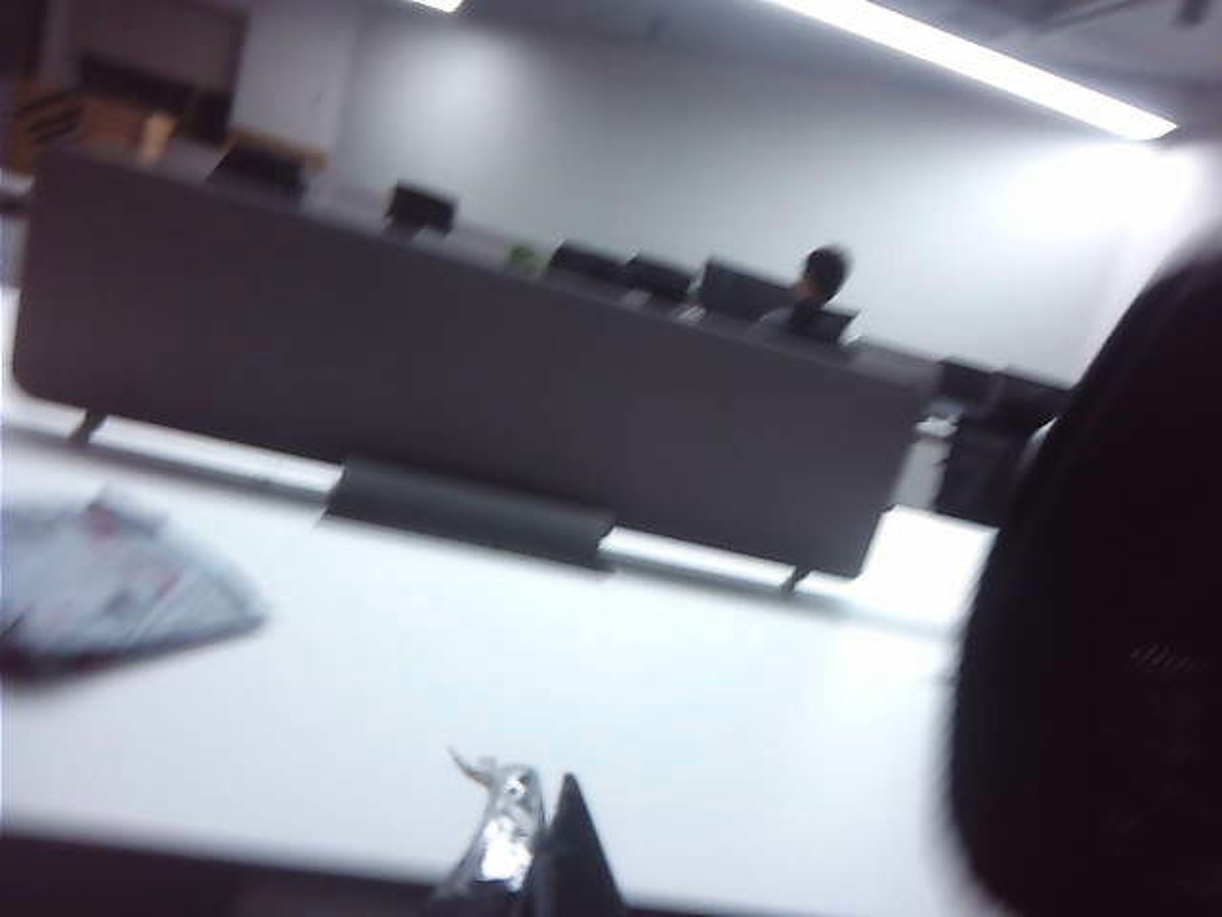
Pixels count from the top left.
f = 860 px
Need to know how long the grey divider panel is before moving on.
Answer:
~123.2 cm
Does the grey divider panel have a width larger than 40 cm? True or false?
Answer:
false
Which is nearest the camera out of the white worktop and the grey divider panel?
Answer:
the white worktop
